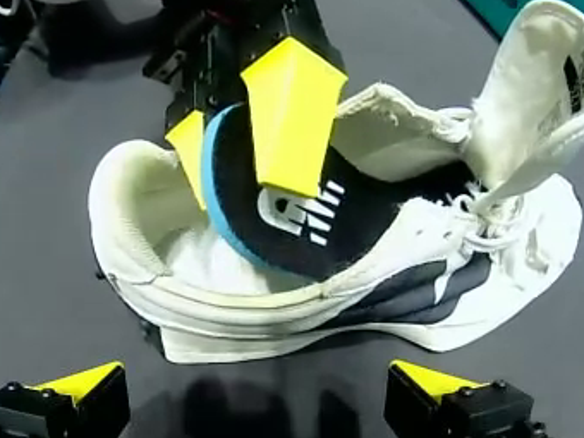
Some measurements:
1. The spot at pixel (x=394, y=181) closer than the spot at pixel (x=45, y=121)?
yes
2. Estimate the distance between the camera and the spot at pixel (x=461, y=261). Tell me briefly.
Approximately 5.7 inches.
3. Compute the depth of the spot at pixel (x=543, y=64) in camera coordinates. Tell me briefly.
Around 4.2 inches.
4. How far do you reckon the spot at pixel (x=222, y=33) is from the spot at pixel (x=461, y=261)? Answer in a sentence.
That's roughly 5.5 inches.
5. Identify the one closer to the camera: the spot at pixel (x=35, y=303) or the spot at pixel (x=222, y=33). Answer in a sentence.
The closer one is the spot at pixel (x=222, y=33).
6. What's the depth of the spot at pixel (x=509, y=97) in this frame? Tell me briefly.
Somewhere near 5.0 inches.
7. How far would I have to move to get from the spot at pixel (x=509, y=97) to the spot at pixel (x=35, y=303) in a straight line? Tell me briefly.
roughly 11.5 inches
